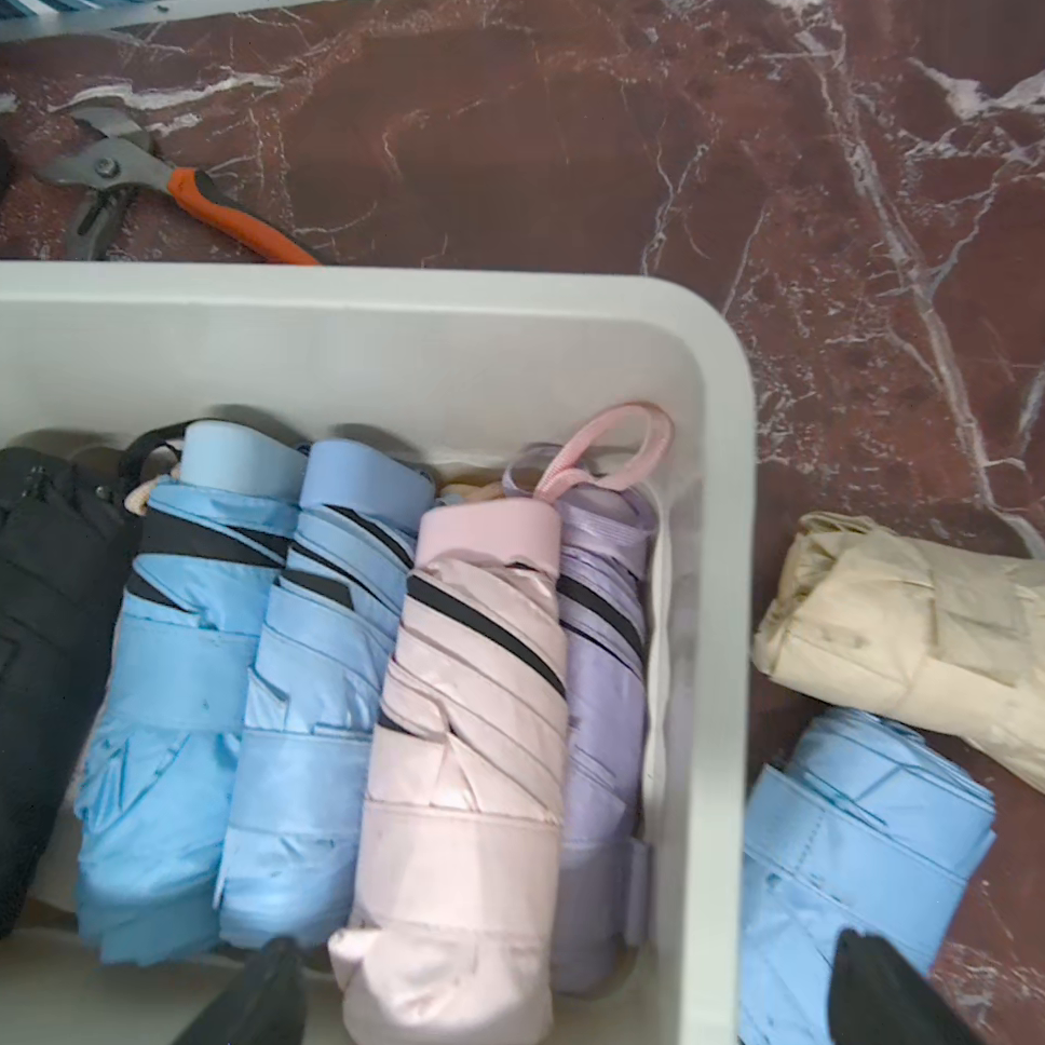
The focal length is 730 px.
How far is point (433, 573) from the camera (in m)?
0.248
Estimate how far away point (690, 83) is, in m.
0.367
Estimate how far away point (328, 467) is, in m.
0.259
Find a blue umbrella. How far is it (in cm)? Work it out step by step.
Location: (218, 524)
Edge pixels: (110, 681), (245, 706)
Size in the image = sqrt((245 - 110)^2 + (706 - 681)^2) = 137 px
True size ≈ 4.4 cm
Distance = focal length * true size / size in the image = 730 * 4.4 / 137 = 23.4 cm
